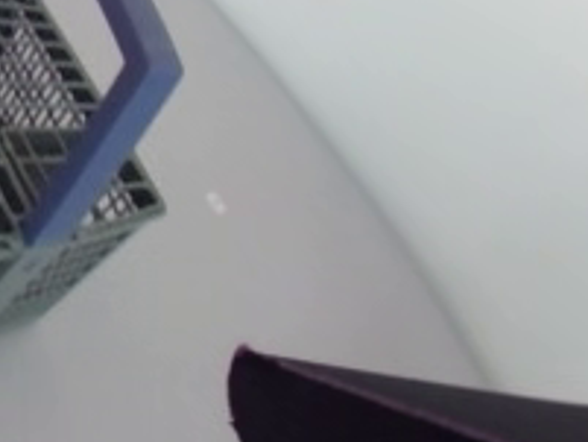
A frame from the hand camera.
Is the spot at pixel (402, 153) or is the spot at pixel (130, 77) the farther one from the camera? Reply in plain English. The spot at pixel (402, 153) sits farther back.
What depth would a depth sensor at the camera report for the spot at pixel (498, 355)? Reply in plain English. The depth is 0.762 meters.
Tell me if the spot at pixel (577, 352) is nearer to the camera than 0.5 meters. no
